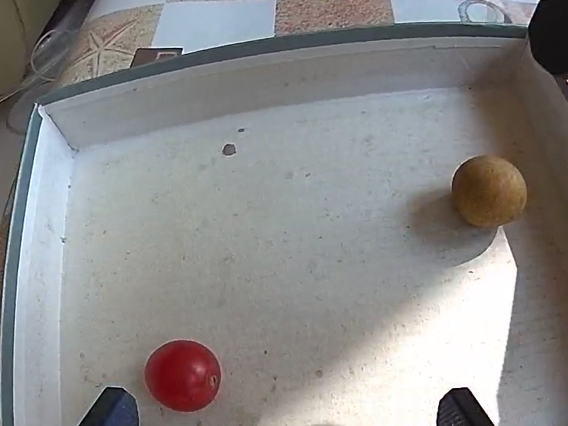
Left or right: which direction should I push the red cherry tomato located at <182, 374> to widen its gap from the photo's centre line? left
Were the red cherry tomato located at <182, 374> swapped with the yellow fruit located at <486, 186>, would the red cherry tomato located at <182, 374> move toward the left side of the frame? no
